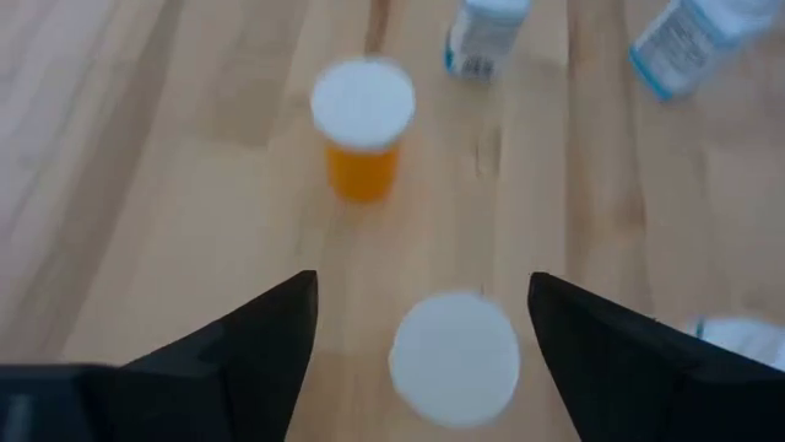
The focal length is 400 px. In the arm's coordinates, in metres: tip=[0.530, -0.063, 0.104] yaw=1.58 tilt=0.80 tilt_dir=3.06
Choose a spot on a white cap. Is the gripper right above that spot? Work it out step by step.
White cap: at (363, 90)
Going straight down, the gripper lands at: (415, 320)
Offset right in the picture ≈ -0.022 m
Offset up in the picture ≈ 0.095 m
Picture right, in the arm's axes = (cos(yaw), sin(yaw)) = (cos(1.58), sin(1.58)) = (-0.009, 1.000)
Picture up, in the arm's axes = (-sin(yaw), cos(yaw)) = (-1.000, -0.009)
Move = offset right × picture right + offset up × picture up = -0.022 × (-0.009, 1.000) + 0.095 × (-1.000, -0.009) = (-0.095, -0.023) m
New position = tip + move = (0.530, -0.063) + (-0.095, -0.023) = (0.435, -0.086) m
Length of the move = √((-0.095)² + (-0.023)²) = 0.098 m
Lined up (within 0.02 m)? 0.098 ≥ 0.02, so no
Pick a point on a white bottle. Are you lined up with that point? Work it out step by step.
White bottle: at (483, 31)
Going straight down, the gripper lands at: (415, 320)
Offset right in the picture ≈ 0.045 m
Offset up in the picture ≈ 0.166 m
Picture right, in the arm's axes = (cos(yaw), sin(yaw)) = (cos(1.58), sin(1.58)) = (-0.009, 1.000)
Picture up, in the arm's axes = (-sin(yaw), cos(yaw)) = (-1.000, -0.009)
Move = offset right × picture right + offset up × picture up = 0.045 × (-0.009, 1.000) + 0.166 × (-1.000, -0.009) = (-0.166, 0.044) m
New position = tip + move = (0.530, -0.063) + (-0.166, 0.044) = (0.364, -0.019) m
Length of the move = √((-0.166)² + 0.044²) = 0.172 m
Lined up (within 0.02 m)? 0.172 ≥ 0.02, so no
